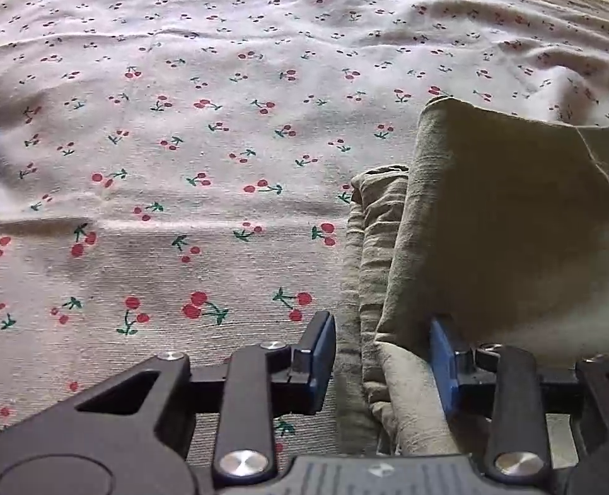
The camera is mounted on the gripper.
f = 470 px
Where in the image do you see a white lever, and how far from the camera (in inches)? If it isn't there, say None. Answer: None
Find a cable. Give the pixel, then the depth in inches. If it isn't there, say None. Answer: None
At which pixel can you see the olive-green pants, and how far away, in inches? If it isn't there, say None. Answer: <534, 231>, 6.3 in
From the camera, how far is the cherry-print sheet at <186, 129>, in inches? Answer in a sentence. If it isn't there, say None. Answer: The cherry-print sheet at <186, 129> sits 10.2 in from the camera.
